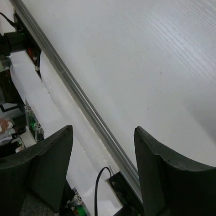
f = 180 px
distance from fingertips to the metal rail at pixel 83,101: 30.3 cm
